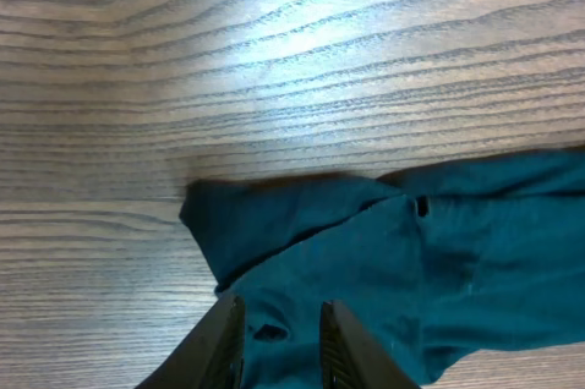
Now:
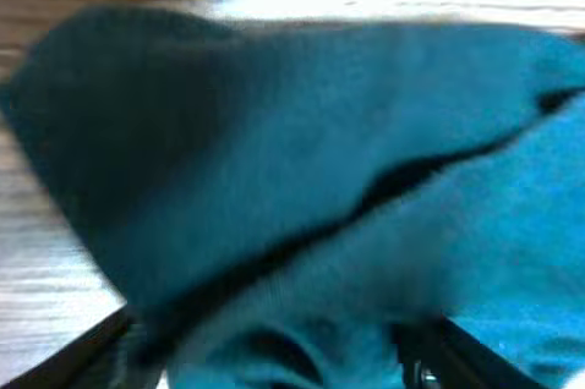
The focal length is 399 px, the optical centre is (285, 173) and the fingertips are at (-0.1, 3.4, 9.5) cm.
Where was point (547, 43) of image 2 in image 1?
[365, 184]
